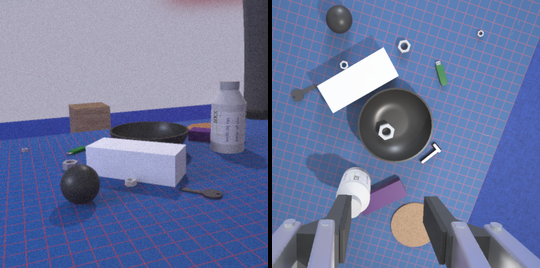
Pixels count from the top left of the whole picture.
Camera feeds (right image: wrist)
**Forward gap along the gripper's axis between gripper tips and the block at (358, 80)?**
27.5 centimetres

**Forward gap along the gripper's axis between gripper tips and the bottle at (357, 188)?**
23.2 centimetres

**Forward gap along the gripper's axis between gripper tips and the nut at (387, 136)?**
30.0 centimetres

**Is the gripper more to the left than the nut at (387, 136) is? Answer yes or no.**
Yes

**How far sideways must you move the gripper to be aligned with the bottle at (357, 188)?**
3.2 centimetres to the left

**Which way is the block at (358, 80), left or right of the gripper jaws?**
Left

